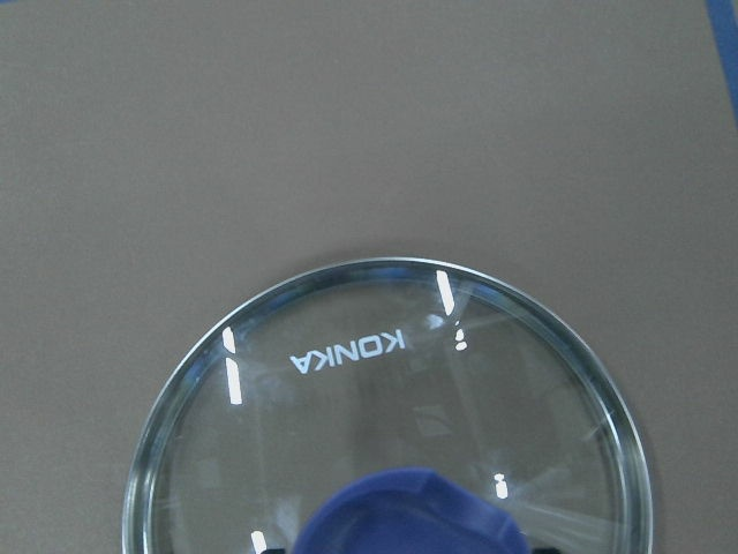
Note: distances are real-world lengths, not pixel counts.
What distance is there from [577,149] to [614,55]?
0.126 ft

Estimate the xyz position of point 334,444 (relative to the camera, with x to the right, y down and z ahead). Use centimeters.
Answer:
(-1.2, 5.8, 18.6)

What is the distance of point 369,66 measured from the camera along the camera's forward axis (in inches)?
7.67

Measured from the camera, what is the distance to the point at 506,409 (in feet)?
0.62

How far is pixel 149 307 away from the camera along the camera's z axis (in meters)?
0.19

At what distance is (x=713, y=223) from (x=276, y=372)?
0.17 m

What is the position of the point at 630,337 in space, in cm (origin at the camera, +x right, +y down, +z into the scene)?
(9.5, 2.1, 19.4)

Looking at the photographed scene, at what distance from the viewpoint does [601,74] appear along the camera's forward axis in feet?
0.65

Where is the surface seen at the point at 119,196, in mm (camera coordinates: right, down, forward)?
(-88, -29, 189)

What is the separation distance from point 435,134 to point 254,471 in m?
0.14

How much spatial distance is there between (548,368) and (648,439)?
0.05 m

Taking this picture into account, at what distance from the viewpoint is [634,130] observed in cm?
19.8

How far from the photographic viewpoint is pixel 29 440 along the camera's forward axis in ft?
0.60

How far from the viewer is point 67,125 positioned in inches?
7.45

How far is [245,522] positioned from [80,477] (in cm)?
5.9

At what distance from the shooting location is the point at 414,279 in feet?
0.63

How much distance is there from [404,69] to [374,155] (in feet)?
0.11

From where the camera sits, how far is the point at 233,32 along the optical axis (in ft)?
0.63
